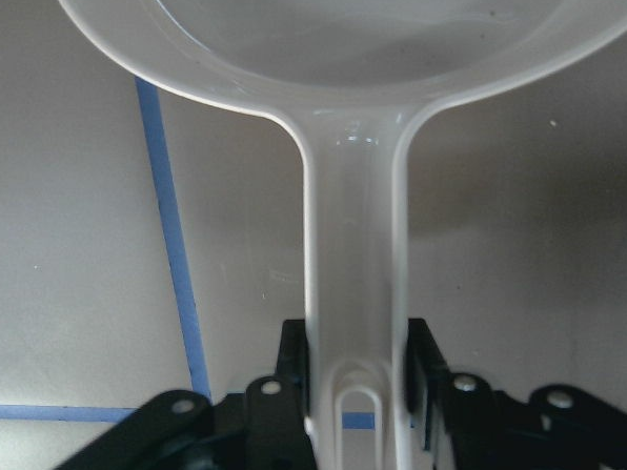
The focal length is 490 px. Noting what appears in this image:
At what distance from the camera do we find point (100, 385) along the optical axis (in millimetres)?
276

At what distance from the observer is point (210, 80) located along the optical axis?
0.200 m

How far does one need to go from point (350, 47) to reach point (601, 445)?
16.7 cm

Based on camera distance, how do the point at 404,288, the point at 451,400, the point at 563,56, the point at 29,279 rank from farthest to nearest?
the point at 29,279 → the point at 563,56 → the point at 404,288 → the point at 451,400

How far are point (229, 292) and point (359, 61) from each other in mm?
126

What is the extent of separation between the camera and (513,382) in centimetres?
23.7

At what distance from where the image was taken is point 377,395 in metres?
0.151

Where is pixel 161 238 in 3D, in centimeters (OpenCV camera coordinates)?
(-7.6, 0.2, 24.6)

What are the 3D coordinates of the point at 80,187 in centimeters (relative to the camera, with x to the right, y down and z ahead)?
(-11.6, -2.4, 24.6)

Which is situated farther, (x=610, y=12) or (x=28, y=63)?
(x=28, y=63)

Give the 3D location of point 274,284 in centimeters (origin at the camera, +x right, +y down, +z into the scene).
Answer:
(-1.9, 2.4, 24.3)

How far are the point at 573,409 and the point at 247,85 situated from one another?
16.4 centimetres

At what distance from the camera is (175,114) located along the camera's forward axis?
0.750ft

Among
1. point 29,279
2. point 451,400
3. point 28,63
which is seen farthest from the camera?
point 29,279

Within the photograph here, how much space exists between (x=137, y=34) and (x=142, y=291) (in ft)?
0.423

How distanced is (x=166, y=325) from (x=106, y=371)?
0.049m

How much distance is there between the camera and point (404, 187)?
6.00 inches

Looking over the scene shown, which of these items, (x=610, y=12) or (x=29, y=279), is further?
(x=29, y=279)

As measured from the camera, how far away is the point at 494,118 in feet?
0.680

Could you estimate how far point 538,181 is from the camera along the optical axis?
0.211 metres

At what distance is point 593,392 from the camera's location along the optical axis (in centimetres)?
23.2

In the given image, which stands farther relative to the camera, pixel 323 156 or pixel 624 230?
pixel 624 230

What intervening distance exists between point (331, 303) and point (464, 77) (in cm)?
11.2
